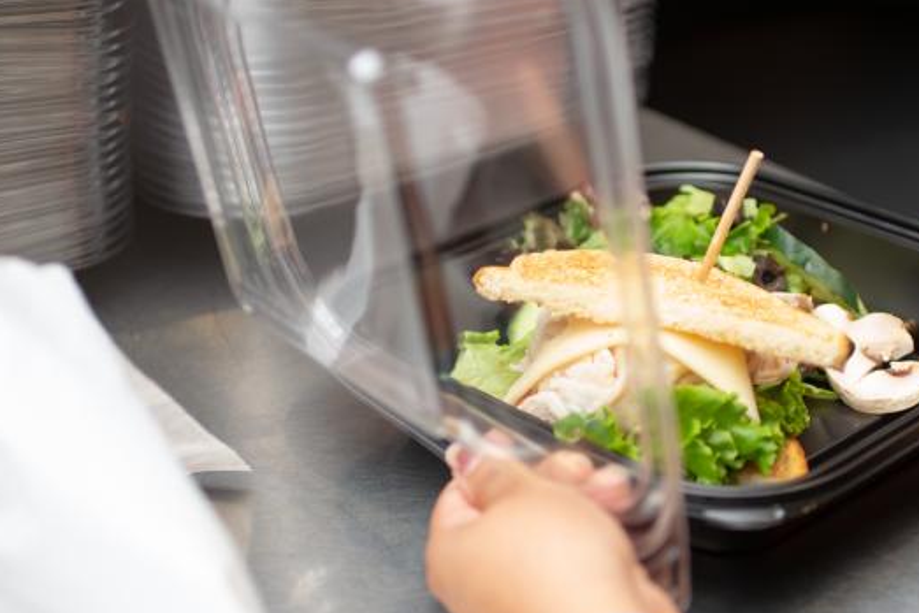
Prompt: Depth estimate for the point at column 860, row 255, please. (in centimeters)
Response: ~91.3 cm

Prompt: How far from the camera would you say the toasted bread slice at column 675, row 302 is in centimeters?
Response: ~81.4 cm

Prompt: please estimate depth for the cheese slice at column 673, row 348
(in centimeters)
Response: ~81.4 cm

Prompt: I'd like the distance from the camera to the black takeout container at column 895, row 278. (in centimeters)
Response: ~90.2 cm

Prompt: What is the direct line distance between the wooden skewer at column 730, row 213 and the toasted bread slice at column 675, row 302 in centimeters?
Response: ~4.3 cm

